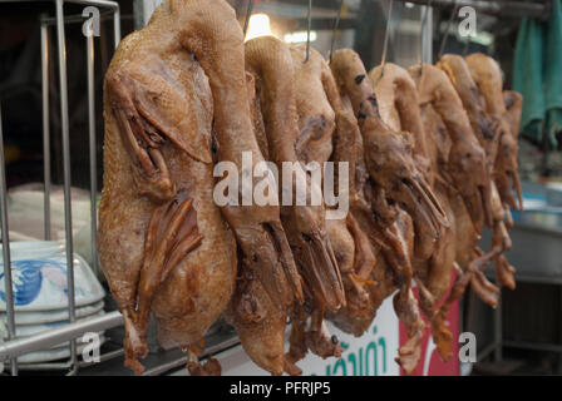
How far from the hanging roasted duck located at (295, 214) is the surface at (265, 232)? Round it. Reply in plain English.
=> Just about 5 centimeters.
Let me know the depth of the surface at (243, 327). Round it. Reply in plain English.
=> 106 centimeters, roughly.
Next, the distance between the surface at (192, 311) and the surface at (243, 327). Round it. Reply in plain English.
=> About 11 centimeters apart.
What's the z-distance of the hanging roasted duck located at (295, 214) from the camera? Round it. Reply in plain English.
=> Estimated at 100 centimeters.
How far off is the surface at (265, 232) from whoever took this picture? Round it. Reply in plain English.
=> 98 centimeters from the camera.
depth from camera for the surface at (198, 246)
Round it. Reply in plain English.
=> I'd say 96 centimeters.
